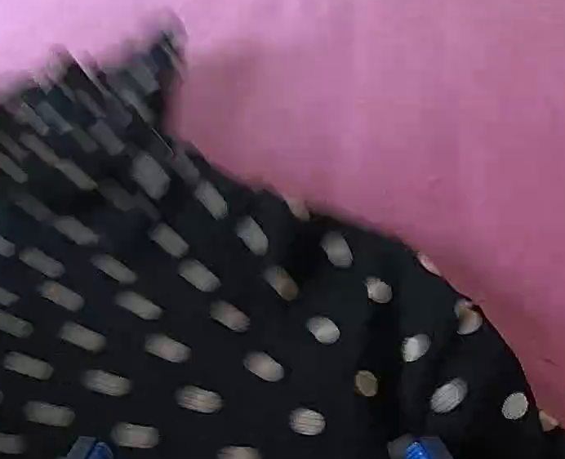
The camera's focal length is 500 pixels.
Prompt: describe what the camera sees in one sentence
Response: A blurry close-up of black fabric with pale dots against a pink surface, with small blue bits at the bottom edge.

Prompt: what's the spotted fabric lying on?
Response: a pink surface

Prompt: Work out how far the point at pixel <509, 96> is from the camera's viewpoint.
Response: Roughly 217 mm from the viewpoint.

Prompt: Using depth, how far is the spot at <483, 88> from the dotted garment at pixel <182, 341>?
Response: Somewhere around 180 mm.

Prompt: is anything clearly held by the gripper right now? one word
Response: no

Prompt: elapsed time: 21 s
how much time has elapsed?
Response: 21 s

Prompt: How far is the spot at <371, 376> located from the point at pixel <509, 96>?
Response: My estimate is 160 mm.

